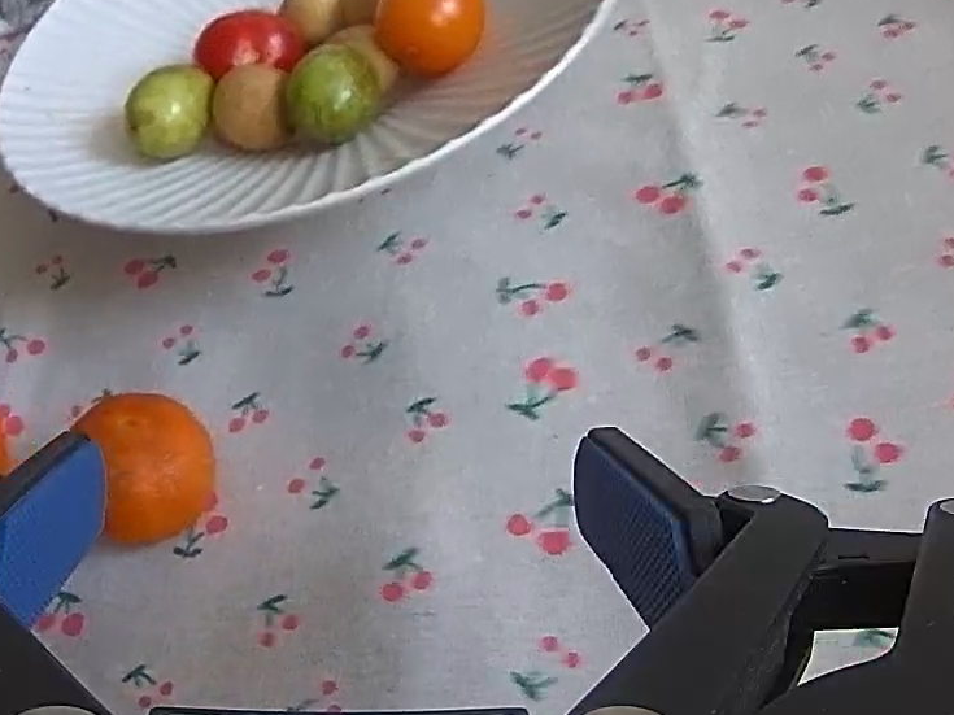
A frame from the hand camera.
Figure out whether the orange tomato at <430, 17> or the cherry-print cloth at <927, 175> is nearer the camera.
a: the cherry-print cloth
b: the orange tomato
a
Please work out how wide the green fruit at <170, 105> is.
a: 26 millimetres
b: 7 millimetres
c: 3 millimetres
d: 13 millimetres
a
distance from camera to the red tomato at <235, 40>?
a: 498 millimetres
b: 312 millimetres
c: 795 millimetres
b
